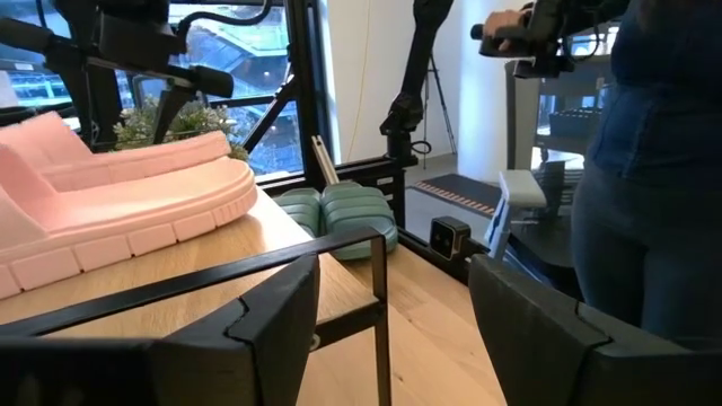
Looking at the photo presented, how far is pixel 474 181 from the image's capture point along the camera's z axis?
369.8 cm

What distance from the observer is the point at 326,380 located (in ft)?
1.02

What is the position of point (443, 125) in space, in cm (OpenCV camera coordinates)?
(80.8, -82.2, 371.0)

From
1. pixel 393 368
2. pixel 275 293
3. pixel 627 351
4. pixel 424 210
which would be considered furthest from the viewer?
pixel 424 210

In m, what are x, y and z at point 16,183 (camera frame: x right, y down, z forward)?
(-0.206, -0.014, 0.214)

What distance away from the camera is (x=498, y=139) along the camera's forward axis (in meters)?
3.46

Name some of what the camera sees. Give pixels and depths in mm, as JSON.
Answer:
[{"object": "table", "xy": [440, 338], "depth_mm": 351}]

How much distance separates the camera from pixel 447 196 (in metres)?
3.46

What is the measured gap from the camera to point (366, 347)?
34.5 cm

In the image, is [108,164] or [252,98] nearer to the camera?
[108,164]

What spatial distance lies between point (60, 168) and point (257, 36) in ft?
11.23

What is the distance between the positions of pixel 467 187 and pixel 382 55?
1476mm

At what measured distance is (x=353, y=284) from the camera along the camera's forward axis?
0.17m

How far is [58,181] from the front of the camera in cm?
25.3

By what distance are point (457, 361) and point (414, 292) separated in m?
0.11

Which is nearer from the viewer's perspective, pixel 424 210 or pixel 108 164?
pixel 108 164

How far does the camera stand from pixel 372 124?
335.3 cm
